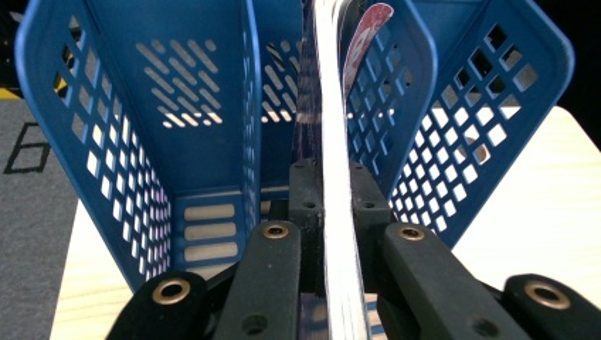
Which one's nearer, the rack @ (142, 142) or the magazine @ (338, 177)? the magazine
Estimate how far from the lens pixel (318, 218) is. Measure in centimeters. 8 cm
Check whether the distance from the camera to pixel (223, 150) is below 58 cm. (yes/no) yes
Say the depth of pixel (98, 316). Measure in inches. 12 in
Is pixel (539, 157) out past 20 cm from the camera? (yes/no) yes
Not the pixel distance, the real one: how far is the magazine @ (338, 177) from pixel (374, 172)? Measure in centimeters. 13 cm
